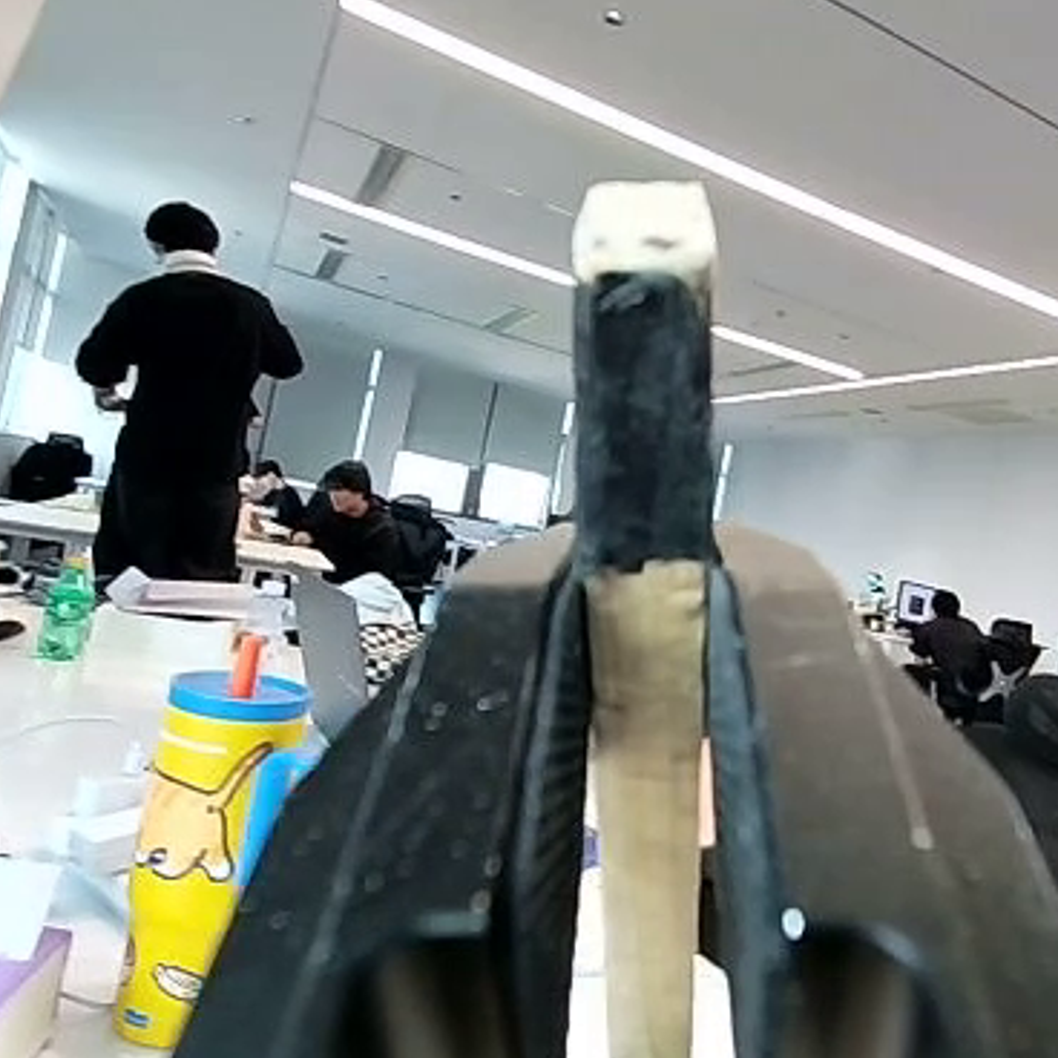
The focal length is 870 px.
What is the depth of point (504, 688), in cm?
6.5
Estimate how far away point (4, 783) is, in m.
0.826
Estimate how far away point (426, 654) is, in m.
0.068
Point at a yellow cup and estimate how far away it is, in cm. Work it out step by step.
Position in the image: (219, 734)
Edges: (164, 1046), (239, 701)
Apparent size = √((239 − 164)² + (1046 − 701)²) = 353 px
Actual size ≈ 19.9 cm
Depth = focal length × actual size ÷ apparent size = 870 × 19.9 ÷ 353 = 49.0 cm
